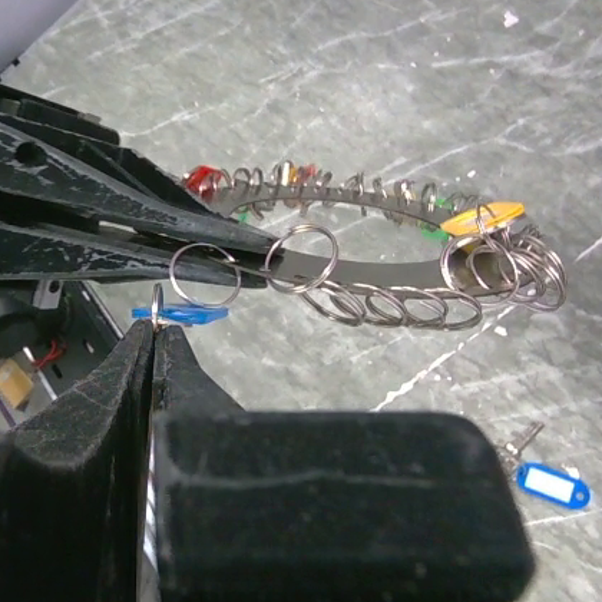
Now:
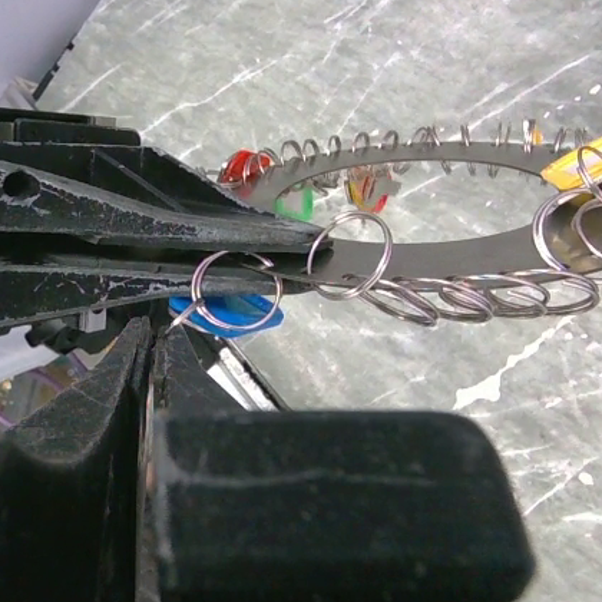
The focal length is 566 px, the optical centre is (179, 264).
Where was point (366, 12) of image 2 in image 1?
[296, 79]
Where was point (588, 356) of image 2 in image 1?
[451, 395]
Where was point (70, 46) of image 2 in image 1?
[16, 62]
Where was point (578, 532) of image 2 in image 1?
hidden
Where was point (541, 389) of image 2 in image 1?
hidden
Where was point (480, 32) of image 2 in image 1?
[388, 112]
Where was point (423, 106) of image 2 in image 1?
[336, 167]
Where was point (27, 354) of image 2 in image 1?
out of view
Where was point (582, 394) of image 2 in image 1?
hidden
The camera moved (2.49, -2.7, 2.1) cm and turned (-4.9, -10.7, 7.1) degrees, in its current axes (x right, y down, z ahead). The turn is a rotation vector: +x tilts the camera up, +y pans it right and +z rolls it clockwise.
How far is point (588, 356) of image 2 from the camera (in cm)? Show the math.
Match in image 1: (451, 395)
Lens distortion: small
With the camera's turn undone = (451, 395) rotated by (4.9, 10.7, -7.1) degrees = (604, 312)
Disparity in y = 312 - 356 = -44 px
Pixels from centre = 312 - 264 = 48 px
Depth = (focal length · move down - pixels from centre · move ahead) / disparity = (566 · (-2.7) - 48 · 2.1) / (-44) = (-1528.2 - 100.8) / (-44) = -1629 / (-44) = 37.0 cm
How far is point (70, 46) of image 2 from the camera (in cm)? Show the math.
Match in image 1: (16, 62)
Lens distortion: small
With the camera's turn undone = (16, 62) rotated by (4.9, 10.7, -7.1) degrees = (96, 30)
Disparity in x = 96 - 70 = 26 px
Pixels from centre = 96 - 179 = -83 px
Depth = (focal length · move right - pixels from centre · move ahead) / disparity = (566 · 2.49 - (-83) · 2.1) / 26 = (1409.34 - (-174.3)) / 26 = 1583.64 / 26 = 60.9 cm
